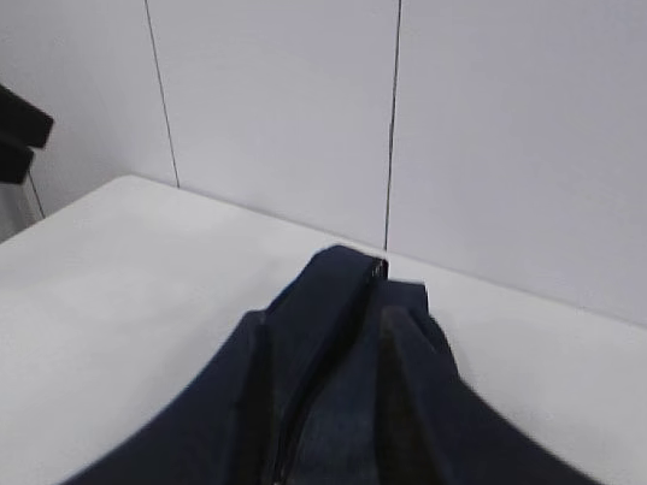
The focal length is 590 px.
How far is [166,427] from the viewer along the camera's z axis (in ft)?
0.257

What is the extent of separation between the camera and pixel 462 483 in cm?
6.5

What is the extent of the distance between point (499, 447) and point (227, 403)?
37 mm

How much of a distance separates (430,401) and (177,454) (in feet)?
0.114

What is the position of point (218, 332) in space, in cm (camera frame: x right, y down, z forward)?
(-11.7, 10.1, 66.3)

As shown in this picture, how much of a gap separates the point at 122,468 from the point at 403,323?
0.057 metres

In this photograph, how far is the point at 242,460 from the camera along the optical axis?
8.5 centimetres

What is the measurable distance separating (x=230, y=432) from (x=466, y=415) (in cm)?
3.2

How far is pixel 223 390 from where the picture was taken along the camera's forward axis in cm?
8.7

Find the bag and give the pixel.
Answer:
(343, 308)

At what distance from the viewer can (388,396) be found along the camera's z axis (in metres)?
0.102

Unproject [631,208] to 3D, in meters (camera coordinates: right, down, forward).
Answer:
(0.309, -0.034, 0.595)

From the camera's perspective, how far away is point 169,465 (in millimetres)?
69

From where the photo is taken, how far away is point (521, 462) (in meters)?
0.070

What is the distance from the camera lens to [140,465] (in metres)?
0.069
